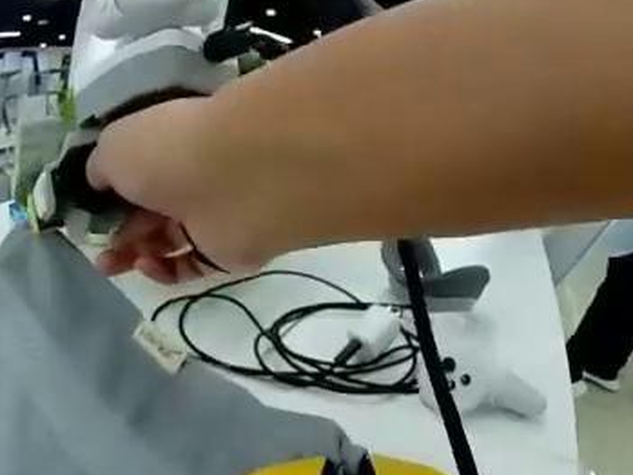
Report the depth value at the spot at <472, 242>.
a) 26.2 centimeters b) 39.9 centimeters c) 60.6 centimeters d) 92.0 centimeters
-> d)
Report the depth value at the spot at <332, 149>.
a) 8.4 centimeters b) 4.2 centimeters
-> a)
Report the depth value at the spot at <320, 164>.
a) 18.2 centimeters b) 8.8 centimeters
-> b)
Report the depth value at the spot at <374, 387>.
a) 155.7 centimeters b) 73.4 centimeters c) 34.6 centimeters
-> c)
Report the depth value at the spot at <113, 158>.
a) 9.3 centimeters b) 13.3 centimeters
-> b)
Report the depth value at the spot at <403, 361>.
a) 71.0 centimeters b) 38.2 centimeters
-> b)
